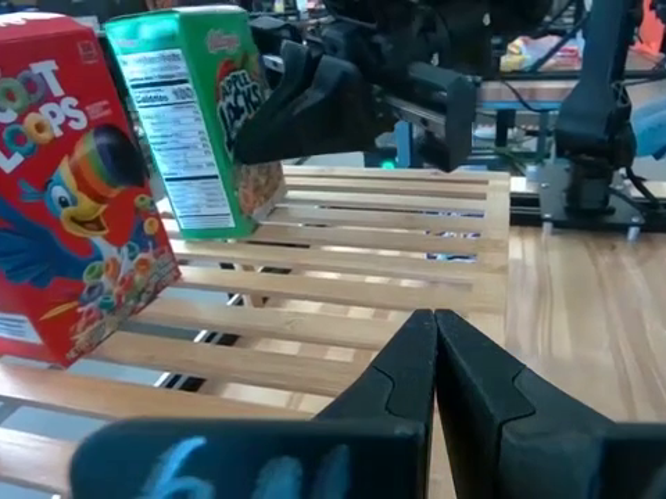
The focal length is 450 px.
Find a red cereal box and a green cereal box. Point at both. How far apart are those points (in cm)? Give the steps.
Red cereal box: at (63, 258), depth ≈ 17.5 cm
Green cereal box: at (189, 57), depth ≈ 21.6 cm
Gap in the image plane ≈ 10.2 cm
Depth gap = 21.6 − 17.5 = 4.1 cm
Distance = √(gap in the image plane² + depth gap²) = √(10.2² + 4.1²) = 11.0 cm
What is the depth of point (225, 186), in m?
0.249
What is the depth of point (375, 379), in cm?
6.8
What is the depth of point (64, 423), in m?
0.168
